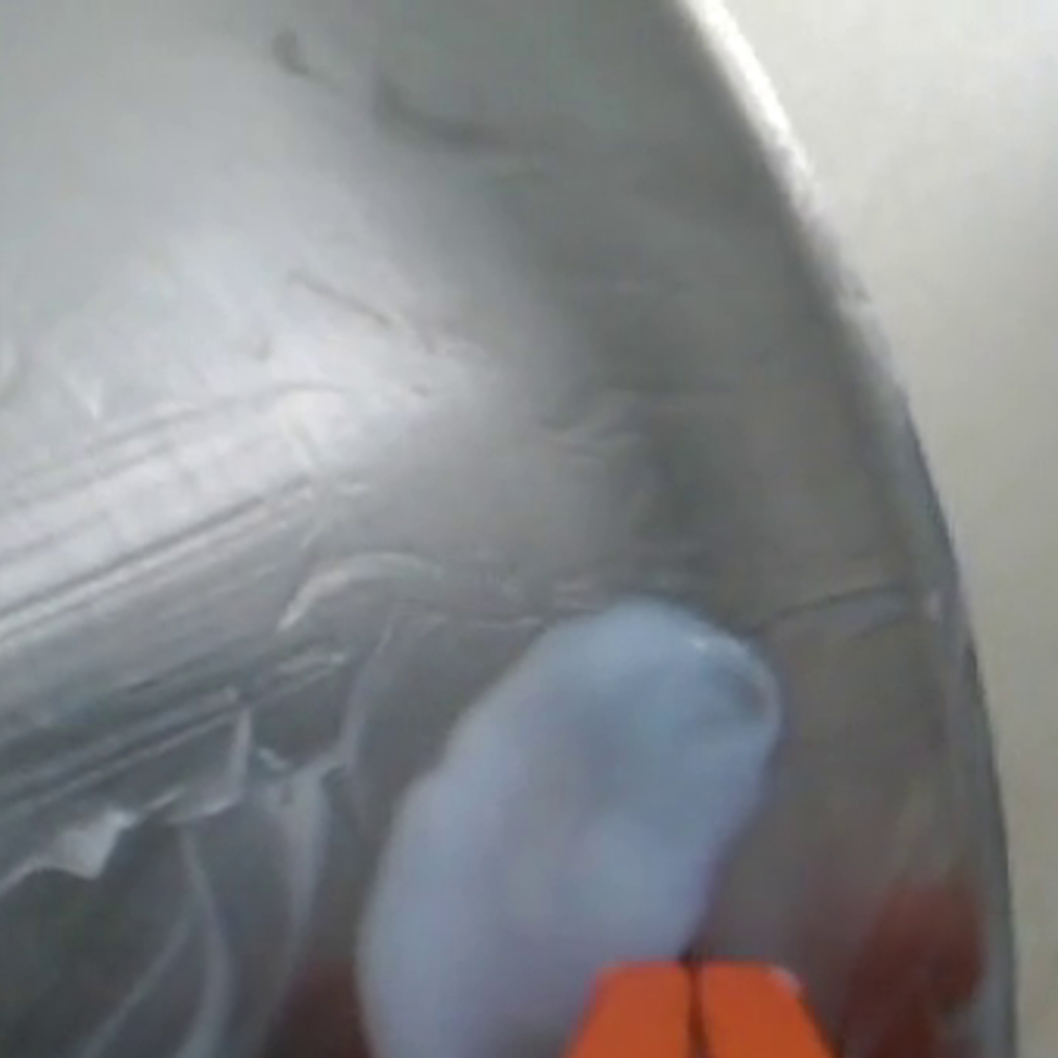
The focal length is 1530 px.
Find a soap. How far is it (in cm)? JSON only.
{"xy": [553, 856], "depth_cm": 12.4}
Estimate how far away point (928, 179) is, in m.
0.140
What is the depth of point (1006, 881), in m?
0.131
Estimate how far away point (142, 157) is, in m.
0.115
